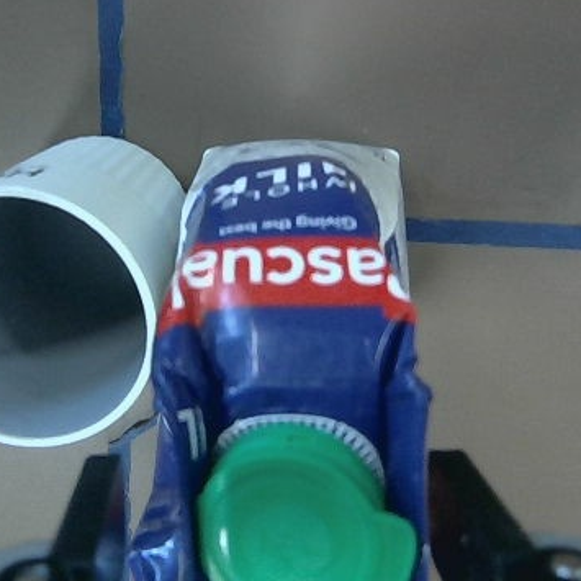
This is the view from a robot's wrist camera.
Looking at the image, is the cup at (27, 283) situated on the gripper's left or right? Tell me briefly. Confirmed: left.
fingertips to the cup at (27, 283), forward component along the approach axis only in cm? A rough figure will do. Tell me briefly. Approximately 14 cm.
